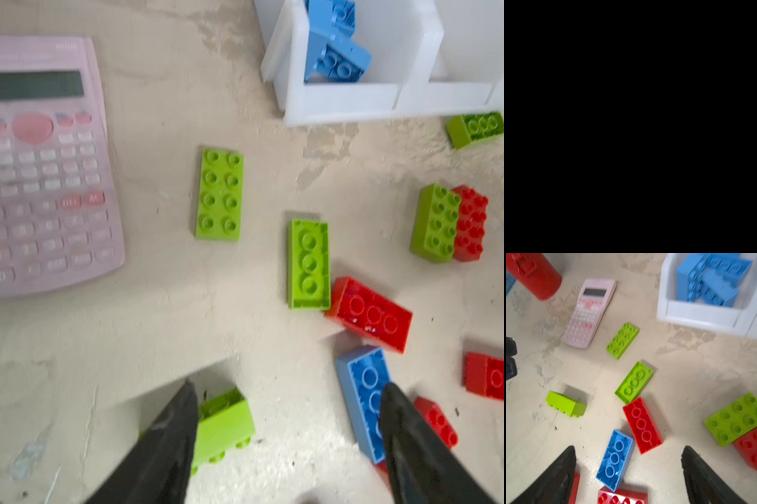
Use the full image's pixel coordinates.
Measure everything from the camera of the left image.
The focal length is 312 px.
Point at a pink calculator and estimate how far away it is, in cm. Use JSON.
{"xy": [28, 166], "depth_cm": 19.1}
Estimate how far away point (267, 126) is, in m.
0.269
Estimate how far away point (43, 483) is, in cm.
17.2
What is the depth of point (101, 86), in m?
0.230
